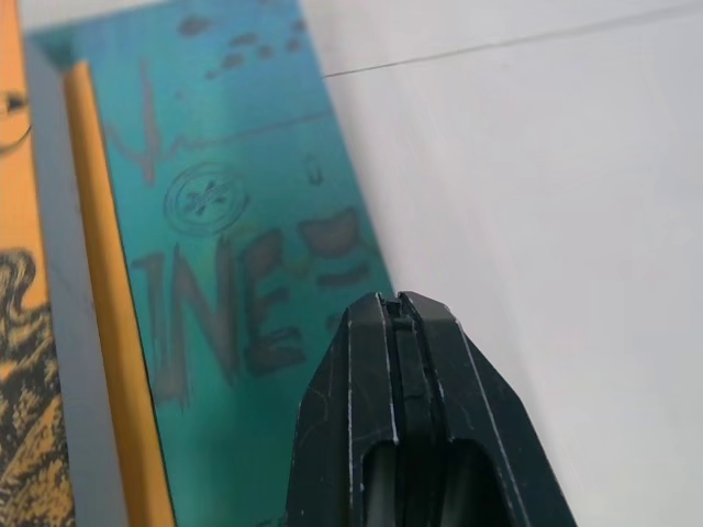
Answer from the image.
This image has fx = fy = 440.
Distance of the spot at (x=179, y=370) from the lens?
(A) 0.179 m (B) 0.075 m (C) 0.116 m (D) 0.049 m

C

camera distance: the thinner teal-blue book at (x=242, y=273) less than the spot at (x=395, y=230)?
(A) Yes (B) No

A

In terms of distance from the camera, does the spot at (x=521, y=49) exceed the spot at (x=173, y=201)?
(A) No (B) Yes

B

What is the distance between the camera and the spot at (x=145, y=157)?
(A) 0.076 m (B) 0.142 m (C) 0.041 m

B

How far is the spot at (x=554, y=371) from me, looking through this camera?
(A) 0.313 m (B) 0.032 m (C) 0.069 m (D) 0.147 m

D

So how far away from us is the spot at (x=328, y=216) in this picture?
(A) 0.143 m (B) 0.082 m

A

Could you tell me how far apart the thinner teal-blue book at (x=242, y=273) and the spot at (x=554, y=371) really are?
(A) 0.200 m (B) 0.111 m (C) 0.061 m

B

